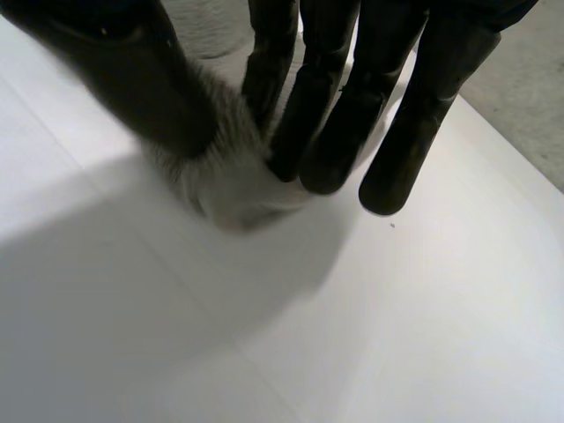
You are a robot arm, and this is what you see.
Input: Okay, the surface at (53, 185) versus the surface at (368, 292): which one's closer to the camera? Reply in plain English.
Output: Comparing the surface at (53, 185) and the surface at (368, 292), the smaller distance from the camera belongs to the surface at (53, 185).
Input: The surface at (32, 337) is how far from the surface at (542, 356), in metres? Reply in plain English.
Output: The surface at (542, 356) and the surface at (32, 337) are 0.261 m apart.
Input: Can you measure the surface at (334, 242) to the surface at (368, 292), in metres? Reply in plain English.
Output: The straight-line distance between the surface at (334, 242) and the surface at (368, 292) is 0.028 m.
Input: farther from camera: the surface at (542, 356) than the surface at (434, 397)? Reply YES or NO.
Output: YES
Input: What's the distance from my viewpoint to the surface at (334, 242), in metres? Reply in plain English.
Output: In camera coordinates, the surface at (334, 242) has a depth of 0.168 m.
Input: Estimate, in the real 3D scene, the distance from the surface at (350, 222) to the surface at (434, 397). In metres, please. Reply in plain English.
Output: The 3D distance between the surface at (350, 222) and the surface at (434, 397) comes to 0.087 m.
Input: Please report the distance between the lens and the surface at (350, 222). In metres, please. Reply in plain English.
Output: Seen from the camera, the surface at (350, 222) lies at a depth of 0.184 m.
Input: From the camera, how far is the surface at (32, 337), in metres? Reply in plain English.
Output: The camera sees the surface at (32, 337) at a depth of 0.090 m.
